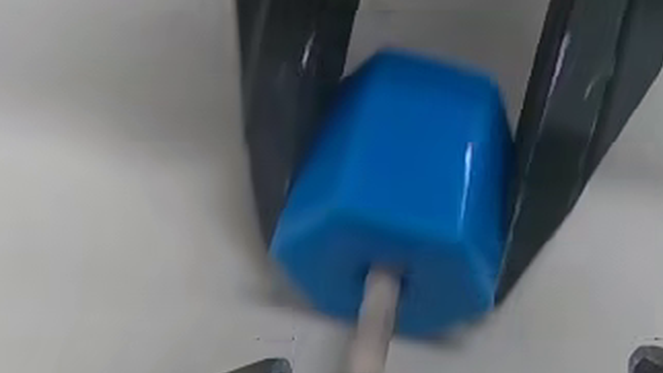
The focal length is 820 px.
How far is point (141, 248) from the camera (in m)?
0.123
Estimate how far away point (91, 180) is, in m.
0.128
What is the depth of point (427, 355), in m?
0.122
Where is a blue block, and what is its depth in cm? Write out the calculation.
Location: (398, 188)
Opposite edges: (303, 167), (503, 217)
Size in pixels = √((503 - 303)² + (217 - 167)²) = 206 px
Actual size ≈ 2.8 cm
Depth = focal length · actual size / size in pixels = 820 · 2.8 / 206 = 11.1 cm
